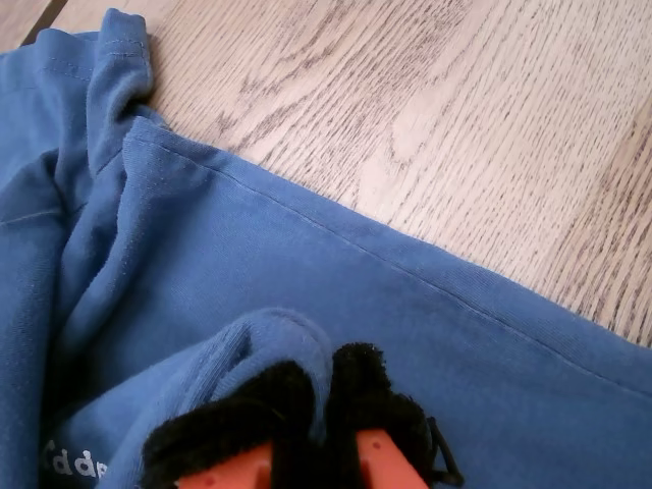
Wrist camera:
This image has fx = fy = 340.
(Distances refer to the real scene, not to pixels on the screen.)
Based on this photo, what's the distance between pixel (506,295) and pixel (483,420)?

About 4.0 centimeters

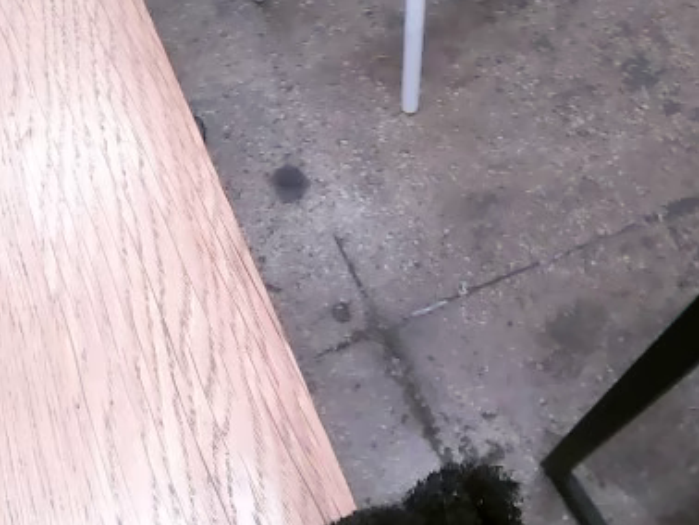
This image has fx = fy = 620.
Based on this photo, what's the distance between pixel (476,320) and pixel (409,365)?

About 9.8 centimeters

